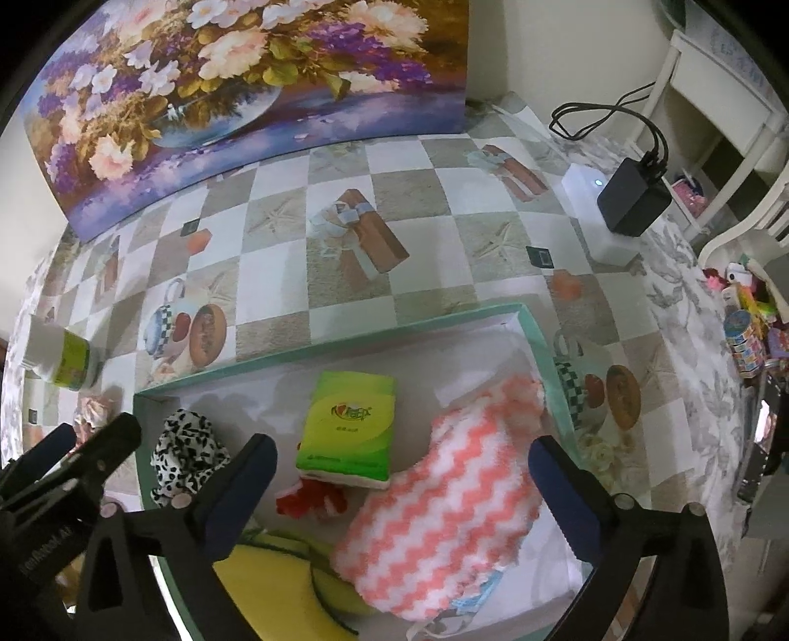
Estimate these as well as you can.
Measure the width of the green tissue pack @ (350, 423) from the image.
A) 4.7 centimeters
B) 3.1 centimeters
A

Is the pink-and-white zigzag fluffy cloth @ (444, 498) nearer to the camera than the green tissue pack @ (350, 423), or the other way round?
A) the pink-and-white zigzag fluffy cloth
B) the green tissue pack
A

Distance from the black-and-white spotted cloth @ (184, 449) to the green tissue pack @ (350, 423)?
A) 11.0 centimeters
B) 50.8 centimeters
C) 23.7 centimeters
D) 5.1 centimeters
A

